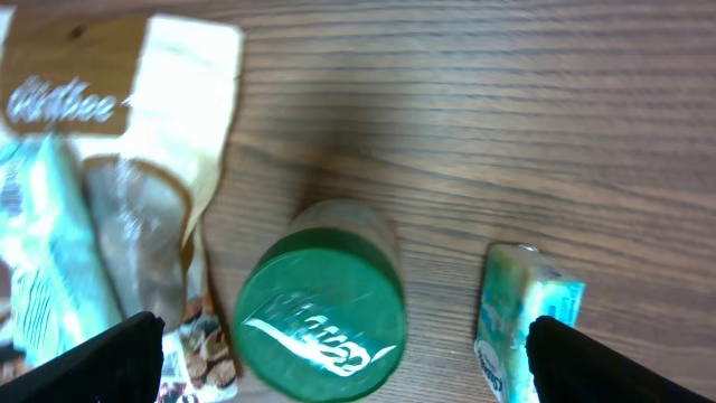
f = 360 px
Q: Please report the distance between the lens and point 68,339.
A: About 7.1 in
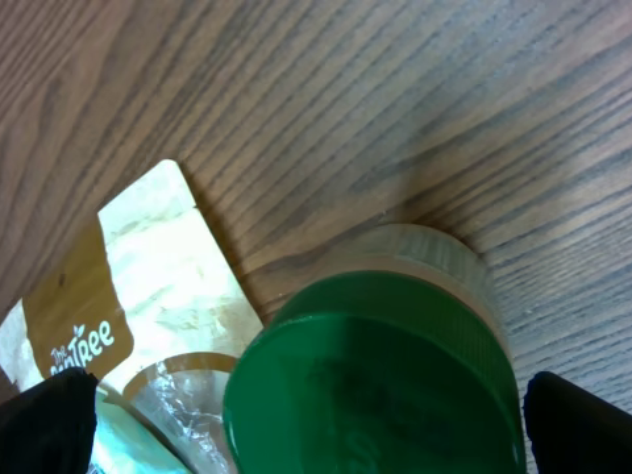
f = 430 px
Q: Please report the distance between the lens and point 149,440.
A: About 6.5 in
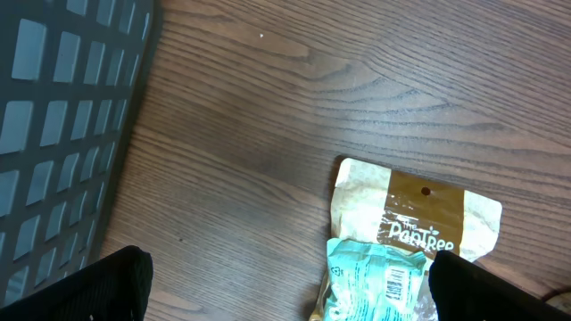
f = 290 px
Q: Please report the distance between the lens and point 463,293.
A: About 3.1 in
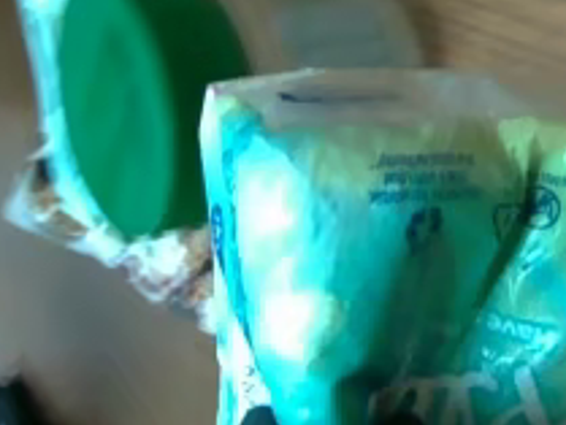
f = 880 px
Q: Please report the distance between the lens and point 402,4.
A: About 9.5 in
